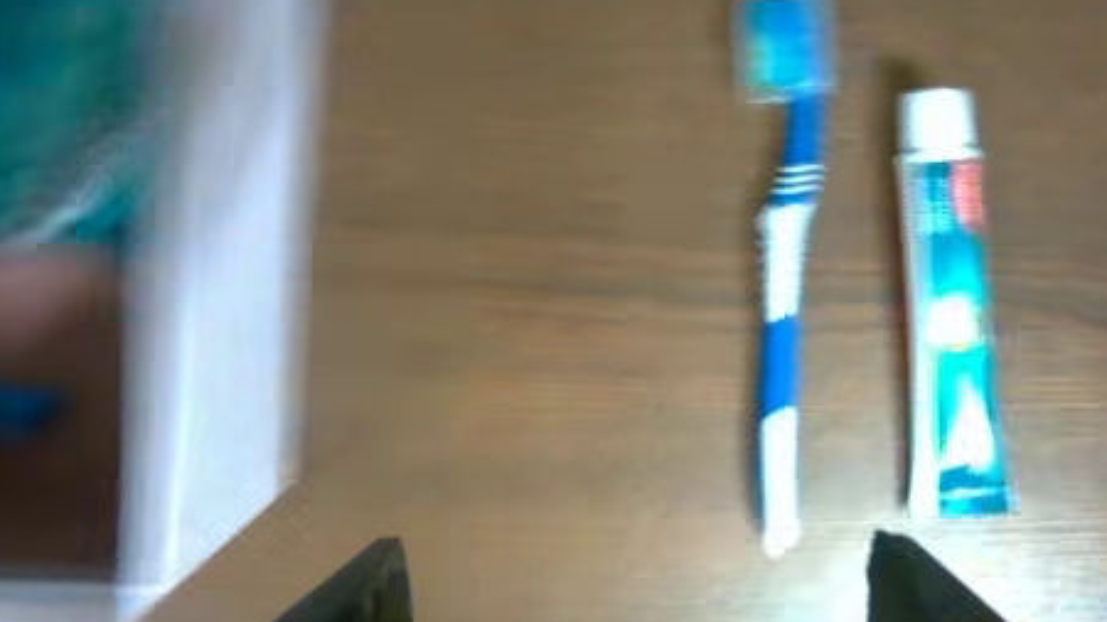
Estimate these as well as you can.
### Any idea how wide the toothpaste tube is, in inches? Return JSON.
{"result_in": 1.1}

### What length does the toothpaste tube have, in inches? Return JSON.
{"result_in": 5.6}

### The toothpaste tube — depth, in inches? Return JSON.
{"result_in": 10.2}

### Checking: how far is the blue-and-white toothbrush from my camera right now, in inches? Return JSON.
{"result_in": 10.3}

